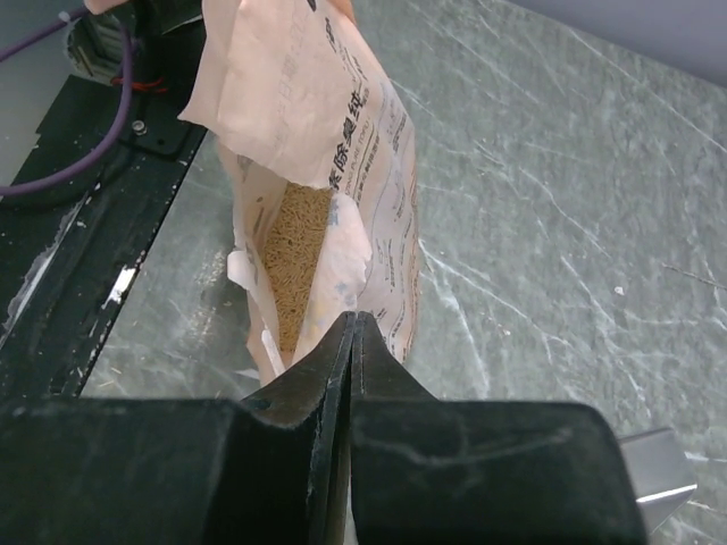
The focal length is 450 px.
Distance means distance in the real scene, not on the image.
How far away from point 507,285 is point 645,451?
0.594 ft

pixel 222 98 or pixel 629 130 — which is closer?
pixel 222 98

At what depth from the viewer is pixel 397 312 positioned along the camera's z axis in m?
0.28

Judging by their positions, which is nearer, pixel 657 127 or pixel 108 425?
pixel 108 425

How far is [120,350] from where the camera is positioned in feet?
1.13

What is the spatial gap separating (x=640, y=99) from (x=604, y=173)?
0.13m

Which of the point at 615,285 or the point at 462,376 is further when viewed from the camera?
the point at 615,285

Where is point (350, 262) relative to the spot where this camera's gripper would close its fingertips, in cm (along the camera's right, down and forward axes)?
(-0.4, -2.2, 4.3)

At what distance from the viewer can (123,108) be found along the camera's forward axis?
383 mm

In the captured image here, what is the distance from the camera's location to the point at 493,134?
1.569 feet

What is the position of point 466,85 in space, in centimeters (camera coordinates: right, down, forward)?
(10.4, -20.4, 49.1)

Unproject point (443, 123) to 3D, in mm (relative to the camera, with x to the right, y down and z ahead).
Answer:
(75, -155, 470)

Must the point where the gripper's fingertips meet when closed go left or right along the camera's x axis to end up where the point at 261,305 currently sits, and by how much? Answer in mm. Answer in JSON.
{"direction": "left", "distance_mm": 40}

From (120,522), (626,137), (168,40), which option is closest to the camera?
(120,522)

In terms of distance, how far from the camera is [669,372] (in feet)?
1.42

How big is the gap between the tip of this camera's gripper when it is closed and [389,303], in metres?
0.12

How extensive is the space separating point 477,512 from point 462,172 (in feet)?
1.48

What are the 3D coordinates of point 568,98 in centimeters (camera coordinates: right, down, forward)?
(22.9, -20.0, 51.6)

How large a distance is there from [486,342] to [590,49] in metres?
0.40

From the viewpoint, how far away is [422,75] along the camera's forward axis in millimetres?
484

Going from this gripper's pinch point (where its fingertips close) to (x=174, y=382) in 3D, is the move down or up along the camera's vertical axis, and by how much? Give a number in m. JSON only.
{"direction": "down", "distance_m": 0.068}

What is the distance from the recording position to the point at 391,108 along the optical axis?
0.886 ft

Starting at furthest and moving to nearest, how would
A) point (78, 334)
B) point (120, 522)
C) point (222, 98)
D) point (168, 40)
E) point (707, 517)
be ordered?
point (707, 517), point (168, 40), point (78, 334), point (222, 98), point (120, 522)

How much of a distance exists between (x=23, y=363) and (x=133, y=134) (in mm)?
204

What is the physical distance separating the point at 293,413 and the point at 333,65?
0.520 ft

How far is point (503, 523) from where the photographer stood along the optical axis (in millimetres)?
29

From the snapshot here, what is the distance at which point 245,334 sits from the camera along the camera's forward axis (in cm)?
36.6
